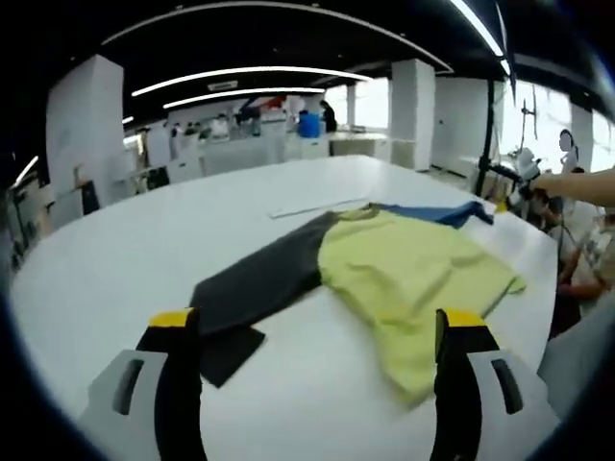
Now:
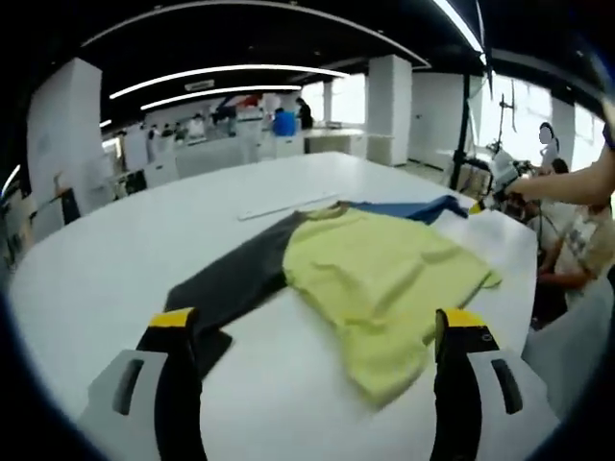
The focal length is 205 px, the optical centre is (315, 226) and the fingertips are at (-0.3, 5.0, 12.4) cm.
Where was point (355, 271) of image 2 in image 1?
[390, 272]
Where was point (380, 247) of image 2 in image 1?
[412, 249]
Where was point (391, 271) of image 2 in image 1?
[424, 273]
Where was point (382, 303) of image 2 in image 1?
[418, 303]
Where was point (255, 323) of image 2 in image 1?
[288, 320]
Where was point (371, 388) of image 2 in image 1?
[409, 387]
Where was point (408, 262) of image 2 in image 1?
[439, 265]
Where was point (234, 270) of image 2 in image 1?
[260, 270]
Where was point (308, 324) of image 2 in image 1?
[344, 323]
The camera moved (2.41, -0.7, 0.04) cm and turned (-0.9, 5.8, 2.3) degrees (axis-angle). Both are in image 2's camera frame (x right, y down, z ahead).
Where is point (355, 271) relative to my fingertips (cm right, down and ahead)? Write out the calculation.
In image 1: (390, 272)
Lens distortion: too large to triangulate
Depth by eye ≈ 29.1 cm
Right of the camera ≈ 5.7 cm
Down from the camera ≈ 6.6 cm
Offset = (right, down, depth) - fingertips = (5.7, 6.6, 29.1) - (-0.3, 5.0, 12.4) = (6.0, 1.6, 16.7) cm
Would the fingertips close on that exact spot? no
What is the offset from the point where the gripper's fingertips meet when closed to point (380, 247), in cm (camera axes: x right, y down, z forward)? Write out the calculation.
In image 1: (412, 249)
Lens distortion: small
Corrected for the turn = (412, 249) rotated by (0.9, -5.8, -2.3) degrees = (388, 242)
Parallax in x = 388 - 380 = 8 px, too small to triangulate
Depth by eye ≈ 35.0 cm
Right of the camera ≈ 11.4 cm
Down from the camera ≈ 3.8 cm
Offset = (right, down, depth) - fingertips = (11.4, 3.8, 35.0) - (-0.3, 5.0, 12.4) = (11.7, -1.2, 22.6) cm
Would the fingertips close on that exact spot? no
